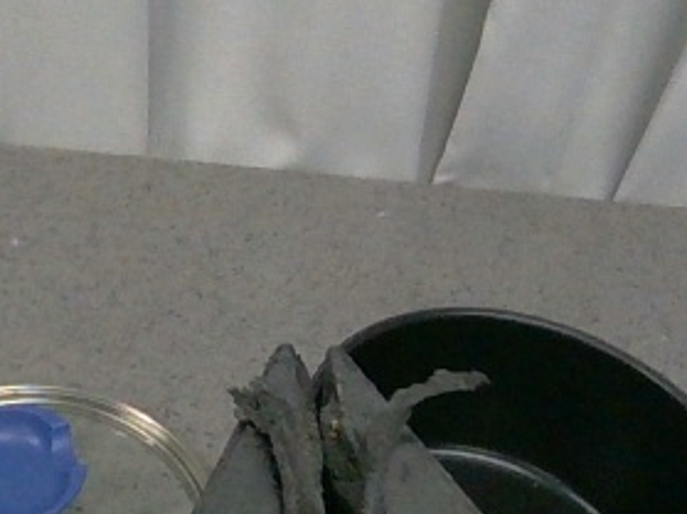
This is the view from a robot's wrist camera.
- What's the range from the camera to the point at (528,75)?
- roughly 63.7 cm
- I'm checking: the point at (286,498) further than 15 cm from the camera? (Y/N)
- N
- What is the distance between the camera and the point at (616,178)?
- roughly 70.9 cm
